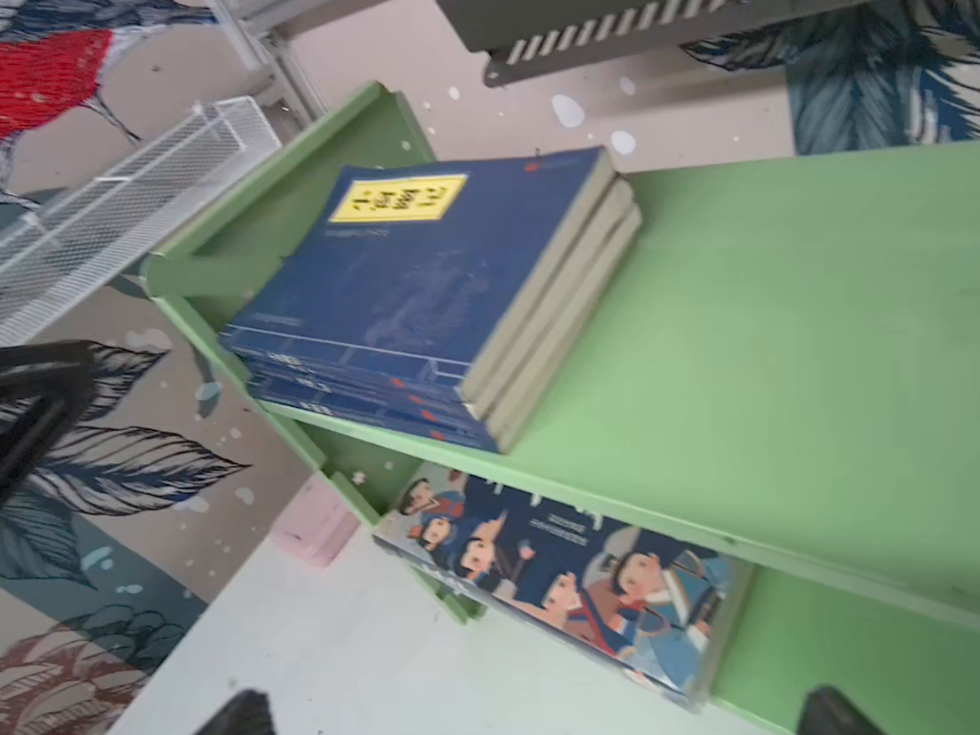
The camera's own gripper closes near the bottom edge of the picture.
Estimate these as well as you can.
Is 0.6 metres more than the distance from the fingertips to the yellow label?
Yes.
Is 0.1 metres more than the distance from the fingertips to the top book?
No.
